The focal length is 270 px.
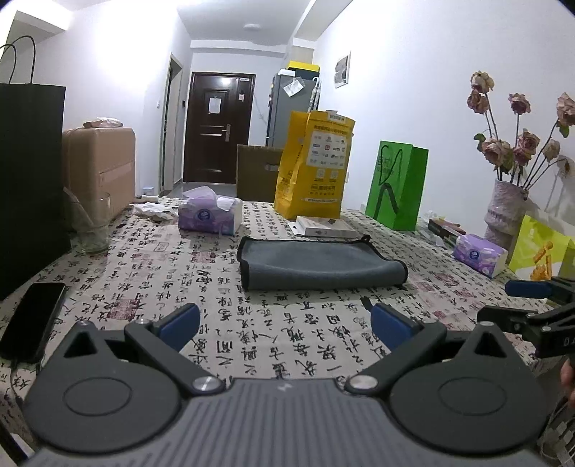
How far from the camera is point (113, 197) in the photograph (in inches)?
21.46

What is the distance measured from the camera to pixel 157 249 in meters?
0.472

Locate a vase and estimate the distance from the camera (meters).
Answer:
[503, 212], 0.589 meters

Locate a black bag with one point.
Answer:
[29, 180]

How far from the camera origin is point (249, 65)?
4.045 metres

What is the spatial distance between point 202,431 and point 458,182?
3.985 ft

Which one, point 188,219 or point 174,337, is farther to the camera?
point 188,219

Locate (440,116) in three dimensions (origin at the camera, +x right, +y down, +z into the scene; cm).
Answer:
(73.2, -58.5, 102.2)

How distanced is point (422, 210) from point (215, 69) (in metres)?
4.462

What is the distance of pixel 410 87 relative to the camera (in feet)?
4.027

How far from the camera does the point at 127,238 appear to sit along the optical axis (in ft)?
1.631

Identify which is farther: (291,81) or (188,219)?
(291,81)

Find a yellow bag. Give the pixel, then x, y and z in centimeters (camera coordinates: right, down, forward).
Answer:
(313, 169), at (7.0, -18.3, 68.2)

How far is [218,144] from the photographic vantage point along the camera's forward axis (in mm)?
4441

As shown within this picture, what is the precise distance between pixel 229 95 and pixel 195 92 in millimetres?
631

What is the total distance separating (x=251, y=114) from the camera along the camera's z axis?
14.296ft

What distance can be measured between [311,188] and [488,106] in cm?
58.9

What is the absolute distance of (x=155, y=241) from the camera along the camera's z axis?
0.506m

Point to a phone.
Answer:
(32, 320)

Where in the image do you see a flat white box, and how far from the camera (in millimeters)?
[323, 228], 632 millimeters

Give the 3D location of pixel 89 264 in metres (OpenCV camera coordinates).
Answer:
(-0.343, 0.043, 0.377)

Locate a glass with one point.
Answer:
(92, 226)

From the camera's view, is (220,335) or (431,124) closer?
(220,335)
